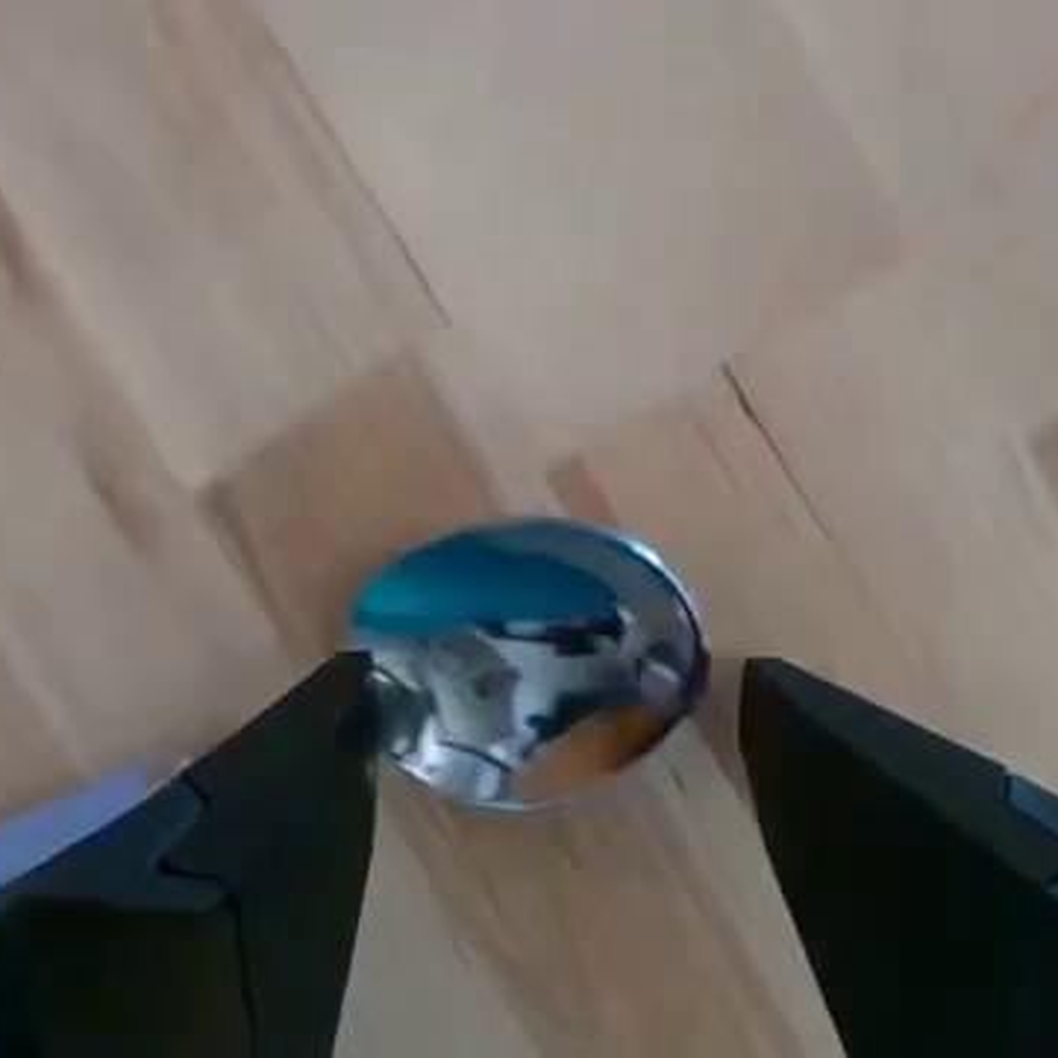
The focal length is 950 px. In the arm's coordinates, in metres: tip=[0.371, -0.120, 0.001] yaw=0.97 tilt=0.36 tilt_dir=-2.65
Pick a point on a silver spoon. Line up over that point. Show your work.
Silver spoon: pixel (533, 662)
Where the gripper would land: (586, 689)
Gap right in the picture ≈ -0.006 m
Gap up in the picture ≈ 0.002 m
Picture right, in the arm's axes = (cos(yaw), sin(yaw)) = (cos(0.97), sin(0.97)) = (0.565, 0.825)
Picture up, in the arm's axes = (-sin(yaw), cos(yaw)) = (-0.825, 0.565)
Move = gap right × picture right + gap up × picture up = -0.006 × (0.565, 0.825) + 0.002 × (-0.825, 0.565) = (-0.005, -0.004) m
New position = tip + move = (0.371, -0.120) + (-0.005, -0.004) = (0.366, -0.124) m
Length of the move = √((-0.005)² + (-0.004)²) = 0.006 m
Lined up to begin with (within 0.02 m)? 0.006 < 0.02, so yes
